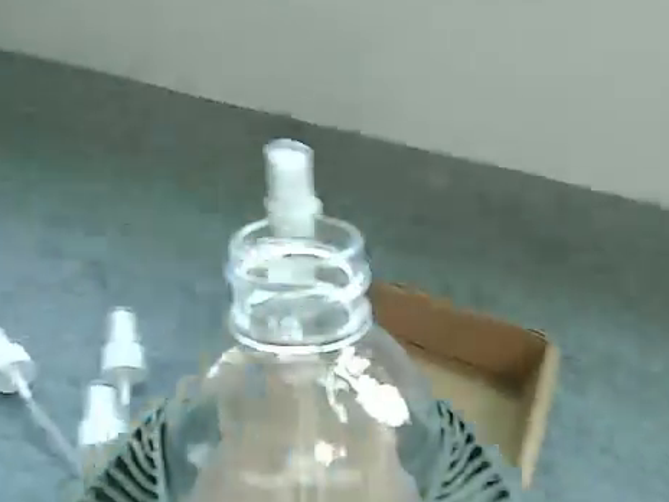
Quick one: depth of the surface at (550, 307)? around 0.389 m
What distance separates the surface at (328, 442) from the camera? around 0.096 m
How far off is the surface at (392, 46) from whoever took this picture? around 0.445 m
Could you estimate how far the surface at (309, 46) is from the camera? around 0.468 m
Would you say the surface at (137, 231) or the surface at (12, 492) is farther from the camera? the surface at (137, 231)
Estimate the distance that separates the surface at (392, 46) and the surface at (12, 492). around 0.349 m
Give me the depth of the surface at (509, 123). around 0.451 m
